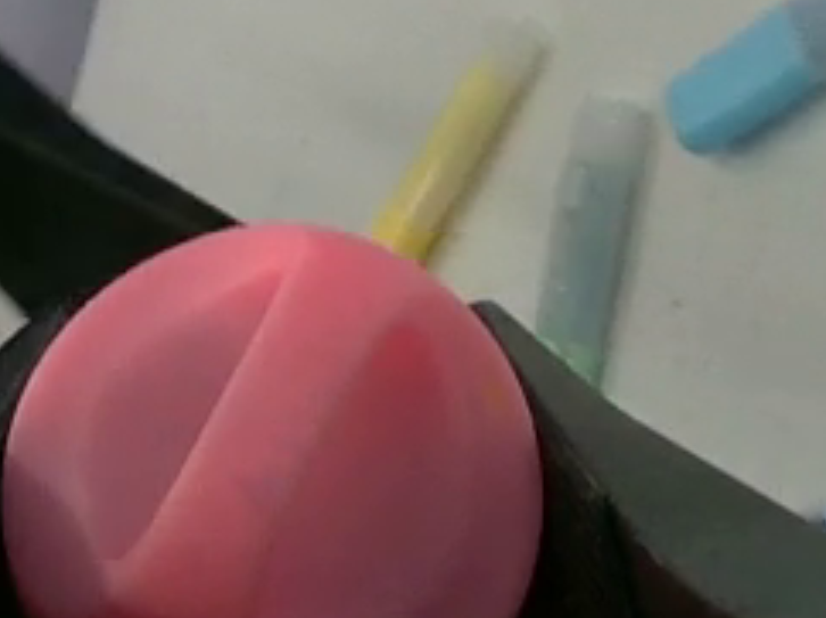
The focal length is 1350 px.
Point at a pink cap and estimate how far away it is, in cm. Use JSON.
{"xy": [271, 479], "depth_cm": 9.9}
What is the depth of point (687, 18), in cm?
38.8
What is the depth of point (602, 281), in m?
0.396
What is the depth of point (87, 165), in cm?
18.9
